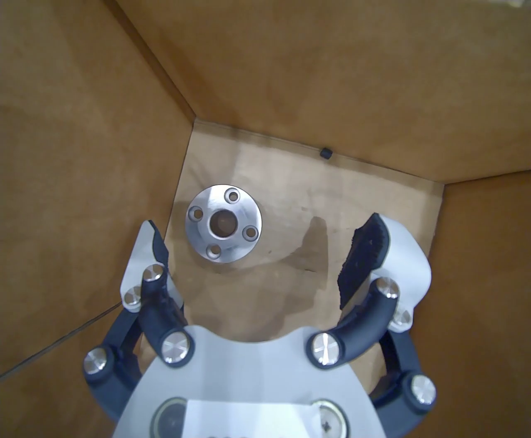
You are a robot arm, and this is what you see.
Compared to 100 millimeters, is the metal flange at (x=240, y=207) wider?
No
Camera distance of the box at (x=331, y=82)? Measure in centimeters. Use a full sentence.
Along the camera's viewing axis, the box at (x=331, y=82) is 8.7 centimeters out.
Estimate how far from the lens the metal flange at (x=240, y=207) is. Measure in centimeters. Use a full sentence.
The metal flange at (x=240, y=207) sits 15.6 centimeters from the camera.
